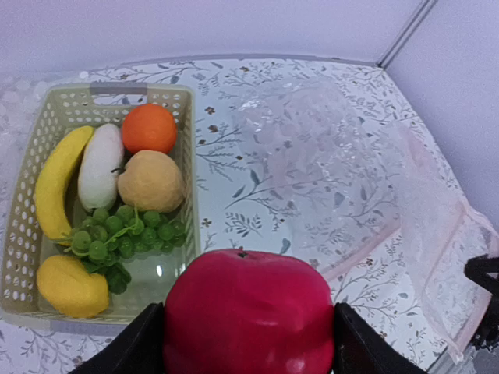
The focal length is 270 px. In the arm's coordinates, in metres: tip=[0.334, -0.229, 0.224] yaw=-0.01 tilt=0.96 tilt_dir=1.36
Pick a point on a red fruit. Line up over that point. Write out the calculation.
Red fruit: pixel (246, 312)
Going straight down, the gripper lands at: (247, 317)
Offset right in the picture ≈ -0.007 m
Offset up in the picture ≈ 0.002 m
Picture right, in the arm's axes = (cos(yaw), sin(yaw)) = (cos(-0.01), sin(-0.01)) = (1.000, -0.010)
Picture up, in the arm's axes = (-sin(yaw), cos(yaw)) = (0.010, 1.000)
Move = offset right · picture right + offset up · picture up = -0.007 · (1.000, -0.010) + 0.002 · (0.010, 1.000) = (-0.007, 0.002) m
Goal = tip + move = (0.334, -0.229) + (-0.007, 0.002) = (0.327, -0.227) m
Distance to move = √((-0.007)² + 0.002²) = 0.007 m
Already lined up (within 0.02 m)? 0.007 < 0.02, so yes
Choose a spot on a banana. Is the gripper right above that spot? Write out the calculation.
Banana: pixel (63, 161)
Going straight down, the gripper lands at: (247, 317)
Offset right in the picture ≈ -0.174 m
Offset up in the picture ≈ 0.142 m
Picture right, in the arm's axes = (cos(yaw), sin(yaw)) = (cos(-0.01), sin(-0.01)) = (1.000, -0.010)
Picture up, in the arm's axes = (-sin(yaw), cos(yaw)) = (0.010, 1.000)
Move = offset right · picture right + offset up · picture up = -0.174 · (1.000, -0.010) + 0.142 · (0.010, 1.000) = (-0.173, 0.144) m
Goal = tip + move = (0.334, -0.229) + (-0.173, 0.144) = (0.161, -0.085) m
Distance to move = √((-0.173)² + 0.144²) = 0.225 m
Lined up (within 0.02 m)? 0.225 ≥ 0.02, so no
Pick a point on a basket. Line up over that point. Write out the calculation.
Basket: pixel (72, 107)
Going straight down, the gripper lands at: (247, 317)
Offset right in the picture ≈ -0.206 m
Offset up in the picture ≈ 0.241 m
Picture right, in the arm's axes = (cos(yaw), sin(yaw)) = (cos(-0.01), sin(-0.01)) = (1.000, -0.010)
Picture up, in the arm's axes = (-sin(yaw), cos(yaw)) = (0.010, 1.000)
Move = offset right · picture right + offset up · picture up = -0.206 · (1.000, -0.010) + 0.241 · (0.010, 1.000) = (-0.204, 0.243) m
Goal = tip + move = (0.334, -0.229) + (-0.204, 0.243) = (0.130, 0.014) m
Distance to move = √((-0.204)² + 0.243²) = 0.317 m
Already lined up (within 0.02 m)? 0.317 ≥ 0.02, so no
